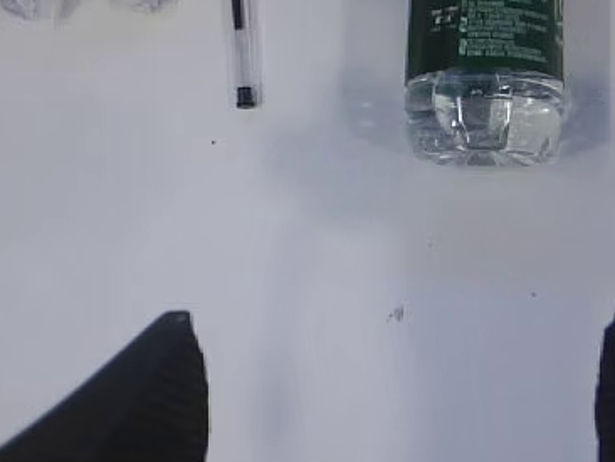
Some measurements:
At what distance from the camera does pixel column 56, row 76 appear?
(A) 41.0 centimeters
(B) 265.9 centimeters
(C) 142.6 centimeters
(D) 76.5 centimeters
(A) 41.0 centimeters
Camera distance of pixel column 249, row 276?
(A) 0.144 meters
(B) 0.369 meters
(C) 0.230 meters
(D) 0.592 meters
(B) 0.369 meters
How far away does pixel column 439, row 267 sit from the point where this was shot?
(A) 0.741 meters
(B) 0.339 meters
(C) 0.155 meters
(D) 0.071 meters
(B) 0.339 meters
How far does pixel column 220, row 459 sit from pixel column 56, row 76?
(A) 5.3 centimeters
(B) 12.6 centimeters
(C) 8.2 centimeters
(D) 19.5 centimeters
(D) 19.5 centimeters
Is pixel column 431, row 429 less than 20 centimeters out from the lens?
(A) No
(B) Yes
(A) No
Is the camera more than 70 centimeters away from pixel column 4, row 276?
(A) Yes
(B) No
(B) No
